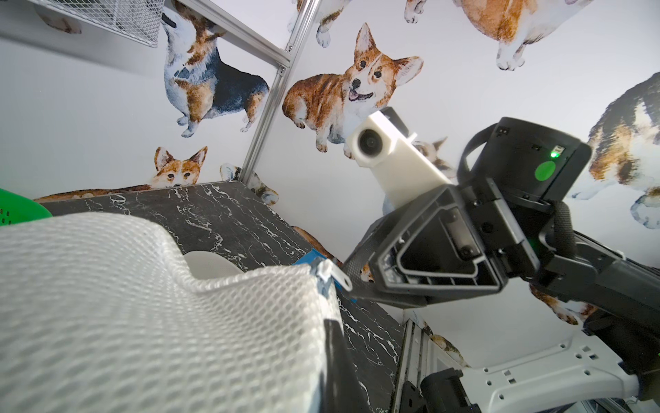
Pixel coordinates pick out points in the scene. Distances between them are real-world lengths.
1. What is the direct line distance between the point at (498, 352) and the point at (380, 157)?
About 28.1in.
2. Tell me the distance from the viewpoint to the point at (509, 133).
About 8.0in.
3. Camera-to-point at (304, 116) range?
About 30.3in.
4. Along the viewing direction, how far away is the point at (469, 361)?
About 25.4in.
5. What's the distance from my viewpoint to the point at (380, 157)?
About 7.7in.
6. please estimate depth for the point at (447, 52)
About 22.3in.
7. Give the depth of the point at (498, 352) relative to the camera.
About 24.0in.
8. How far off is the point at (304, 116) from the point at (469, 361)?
About 33.1in.
